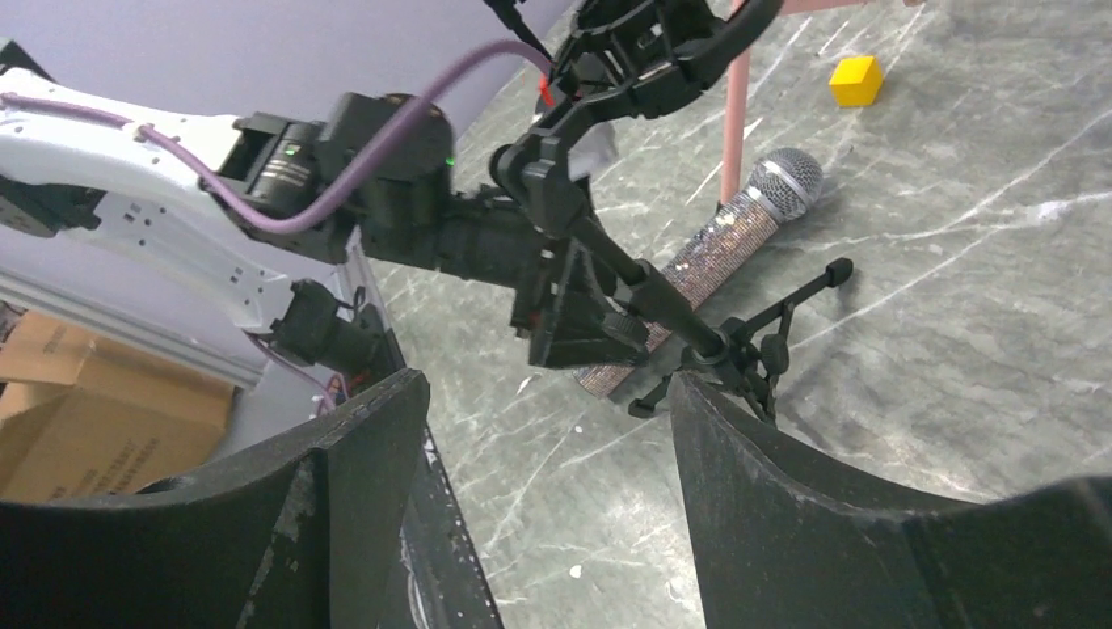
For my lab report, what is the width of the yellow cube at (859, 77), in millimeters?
About 38 mm.
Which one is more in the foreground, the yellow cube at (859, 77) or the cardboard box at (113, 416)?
The yellow cube is in front.
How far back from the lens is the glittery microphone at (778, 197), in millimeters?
Around 390 mm.
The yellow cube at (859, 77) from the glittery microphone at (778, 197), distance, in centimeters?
My estimate is 11.6 cm.
